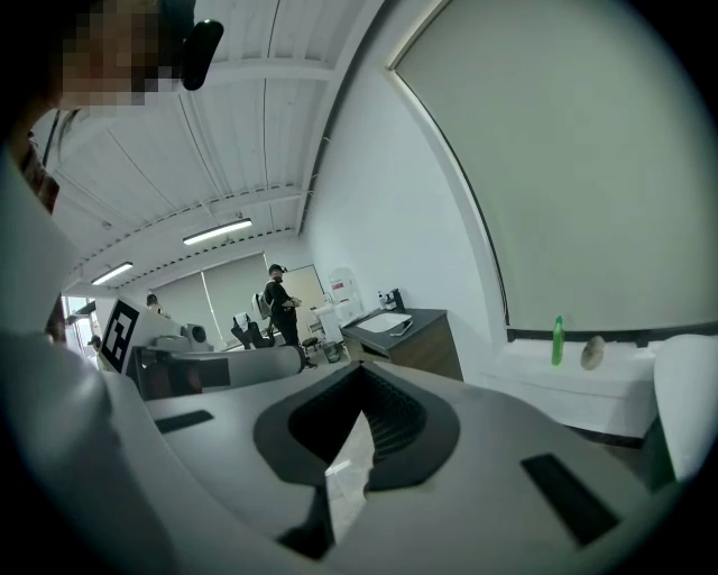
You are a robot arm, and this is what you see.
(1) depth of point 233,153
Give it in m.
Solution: 1.403
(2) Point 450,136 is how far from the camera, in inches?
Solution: 29.9
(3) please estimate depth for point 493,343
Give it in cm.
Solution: 77.2
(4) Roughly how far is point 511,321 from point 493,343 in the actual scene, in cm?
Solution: 19.9
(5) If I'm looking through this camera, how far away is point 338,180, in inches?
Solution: 69.8
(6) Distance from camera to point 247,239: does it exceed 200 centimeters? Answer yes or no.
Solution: Yes
